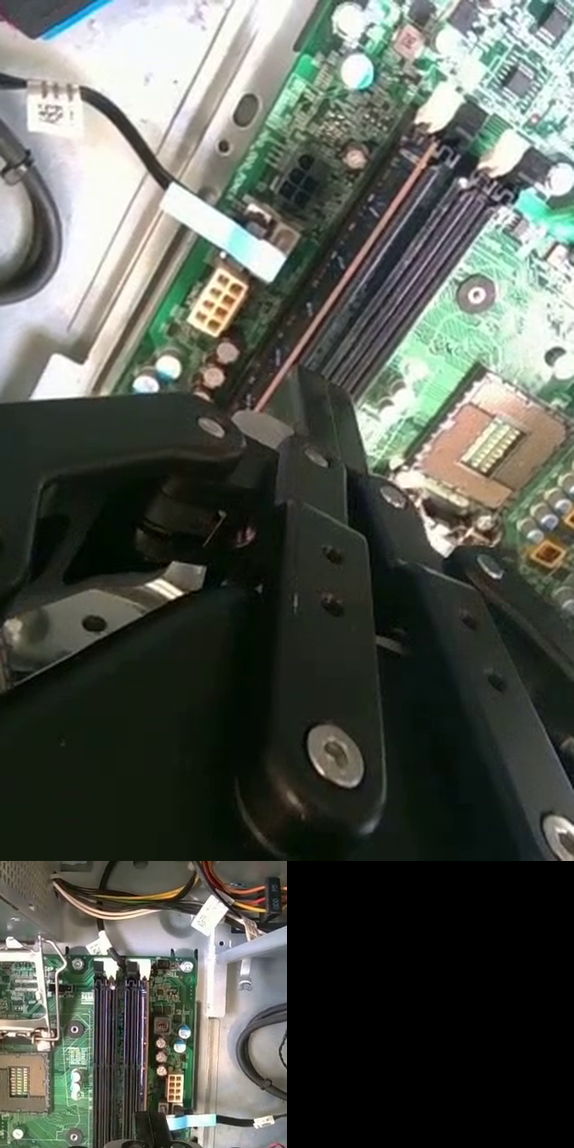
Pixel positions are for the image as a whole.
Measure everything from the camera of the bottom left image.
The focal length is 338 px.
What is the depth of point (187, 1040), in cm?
22.7
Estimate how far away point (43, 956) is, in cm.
19.7
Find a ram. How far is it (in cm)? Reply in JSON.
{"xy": [143, 1048], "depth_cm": 21.2}
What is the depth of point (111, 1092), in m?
0.225
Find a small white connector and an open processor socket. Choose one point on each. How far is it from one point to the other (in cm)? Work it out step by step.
Small white connector: at (174, 1086), depth ≈ 21.8 cm
Open processor socket: at (19, 1075), depth ≈ 22.8 cm
Gap across the image ≈ 10.3 cm
Depth gap = 22.8 − 21.8 = 1.0 cm
Straight-line distance = √(gap across the image² + depth gap²) = √(10.3² + 1.0²) = 10.3 cm
